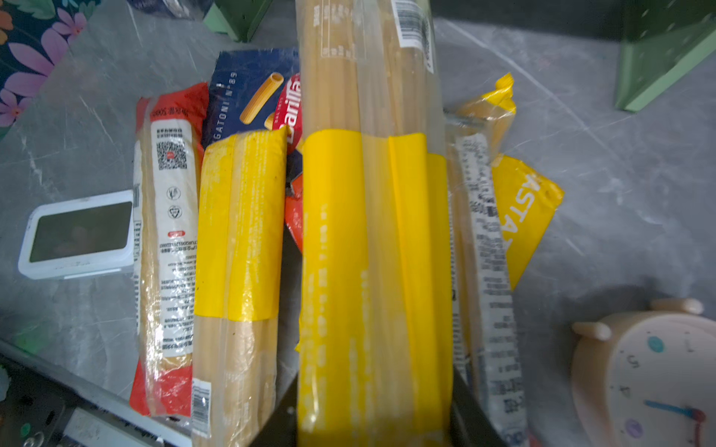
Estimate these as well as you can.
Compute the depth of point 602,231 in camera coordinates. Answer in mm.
239 mm
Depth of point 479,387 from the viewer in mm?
145 mm
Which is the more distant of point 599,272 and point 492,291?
point 599,272
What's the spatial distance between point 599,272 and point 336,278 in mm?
270 mm
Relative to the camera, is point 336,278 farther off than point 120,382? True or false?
false
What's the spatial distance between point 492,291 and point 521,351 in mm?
102 mm
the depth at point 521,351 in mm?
219 mm
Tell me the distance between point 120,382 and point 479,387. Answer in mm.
340 mm
